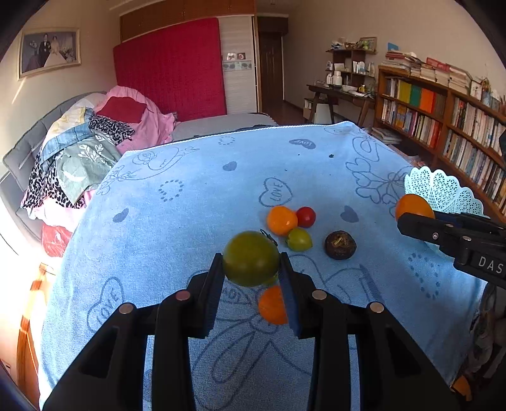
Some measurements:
Seen from the camera, which is farther off, the red mattress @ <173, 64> or the blue towel @ <169, 207>? -> red mattress
What's the as-the-crow-flies distance from the green tomato @ <250, 256> to the blue towel @ <169, 207>, in centimeters? Round it. -> 24
Would the green tomato @ <250, 256> go between two walls 5 cm apart? -> Yes.
What's the distance from my viewpoint to the green tomato @ <250, 256>, in centimeters? Round it. -> 11
